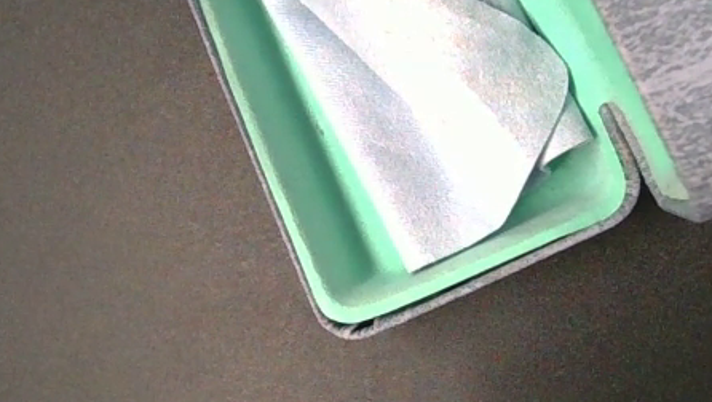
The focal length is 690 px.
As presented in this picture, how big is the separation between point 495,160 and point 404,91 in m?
0.023

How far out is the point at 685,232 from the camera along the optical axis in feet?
0.432

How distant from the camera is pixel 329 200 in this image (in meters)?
0.149

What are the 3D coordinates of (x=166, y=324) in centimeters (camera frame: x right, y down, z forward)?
(-4.4, 2.9, 16.9)

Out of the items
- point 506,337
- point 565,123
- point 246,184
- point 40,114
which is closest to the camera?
point 565,123

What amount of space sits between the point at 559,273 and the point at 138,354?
0.102m

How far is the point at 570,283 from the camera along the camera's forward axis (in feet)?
0.455

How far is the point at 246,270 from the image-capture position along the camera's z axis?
0.534ft

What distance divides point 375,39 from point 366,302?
0.051 m

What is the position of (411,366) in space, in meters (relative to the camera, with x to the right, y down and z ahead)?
(0.012, 0.036, 0.149)

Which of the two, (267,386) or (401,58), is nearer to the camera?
(401,58)

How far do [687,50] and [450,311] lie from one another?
9.5 cm

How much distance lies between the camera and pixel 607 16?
6.2 centimetres

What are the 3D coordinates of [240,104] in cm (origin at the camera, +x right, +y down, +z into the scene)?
(-2.4, -2.0, 14.6)

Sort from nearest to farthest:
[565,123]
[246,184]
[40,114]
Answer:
[565,123] → [246,184] → [40,114]

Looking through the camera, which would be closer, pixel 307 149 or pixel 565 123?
pixel 565 123

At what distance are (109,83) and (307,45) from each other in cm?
5.8

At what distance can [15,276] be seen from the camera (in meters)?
0.184

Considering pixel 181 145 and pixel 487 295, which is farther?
pixel 181 145

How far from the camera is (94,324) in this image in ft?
0.577

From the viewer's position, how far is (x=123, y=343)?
0.173 m

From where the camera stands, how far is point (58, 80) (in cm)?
18.3

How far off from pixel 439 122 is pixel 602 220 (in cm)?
3.5
